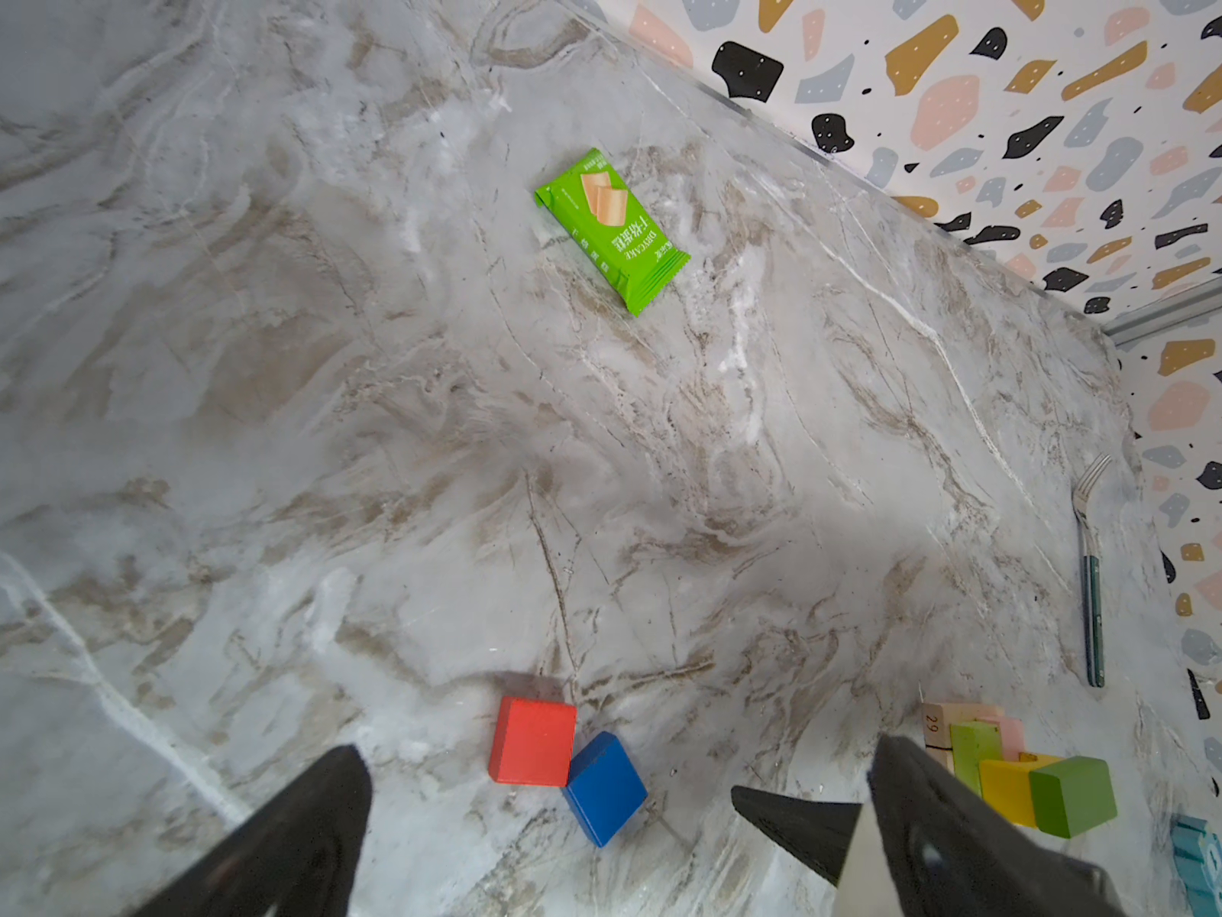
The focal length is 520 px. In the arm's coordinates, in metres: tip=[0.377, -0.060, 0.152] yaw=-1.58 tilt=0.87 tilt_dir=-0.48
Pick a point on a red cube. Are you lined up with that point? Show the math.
Red cube: pixel (538, 724)
Going straight down, the gripper lands at: (456, 704)
Offset right in the picture ≈ 0.030 m
Offset up in the picture ≈ -0.007 m
Picture right, in the arm's axes = (cos(yaw), sin(yaw)) = (cos(-1.58), sin(-1.58)) = (-0.009, -1.000)
Picture up, in the arm's axes = (-sin(yaw), cos(yaw)) = (1.000, -0.009)
Move = offset right × picture right + offset up × picture up = 0.030 × (-0.009, -1.000) + (-0.007) × (1.000, -0.009) = (-0.007, -0.030) m
New position = tip + move = (0.377, -0.060) + (-0.007, -0.030) = (0.370, -0.090) m
Length of the move = √((-0.007)² + (-0.030)²) = 0.031 m
Lined up (within 0.02 m)? 0.031 ≥ 0.02, so no
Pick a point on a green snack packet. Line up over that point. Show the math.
Green snack packet: pixel (589, 199)
Going straight down, the gripper lands at: (456, 704)
Offset right in the picture ≈ 0.047 m
Offset up in the picture ≈ 0.244 m
Picture right, in the arm's axes = (cos(yaw), sin(yaw)) = (cos(-1.58), sin(-1.58)) = (-0.009, -1.000)
Picture up, in the arm's axes = (-sin(yaw), cos(yaw)) = (1.000, -0.009)
Move = offset right × picture right + offset up × picture up = 0.047 × (-0.009, -1.000) + 0.244 × (1.000, -0.009) = (0.244, -0.049) m
New position = tip + move = (0.377, -0.060) + (0.244, -0.049) = (0.621, -0.109) m
Length of the move = √(0.244² + (-0.049)²) = 0.249 m
Already lined up (within 0.02 m)? 0.249 ≥ 0.02, so no
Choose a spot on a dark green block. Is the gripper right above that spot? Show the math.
Dark green block: pixel (1072, 794)
Going straight down, the gripper lands at: (456, 704)
Offset right in the picture ≈ 0.327 m
Offset up in the picture ≈ -0.055 m
Picture right, in the arm's axes = (cos(yaw), sin(yaw)) = (cos(-1.58), sin(-1.58)) = (-0.009, -1.000)
Picture up, in the arm's axes = (-sin(yaw), cos(yaw)) = (1.000, -0.009)
Move = offset right × picture right + offset up × picture up = 0.327 × (-0.009, -1.000) + (-0.055) × (1.000, -0.009) = (-0.058, -0.327) m
New position = tip + move = (0.377, -0.060) + (-0.058, -0.327) = (0.319, -0.387) m
Length of the move = √((-0.058)² + (-0.327)²) = 0.332 m
Lined up (within 0.02 m)? 0.332 ≥ 0.02, so no
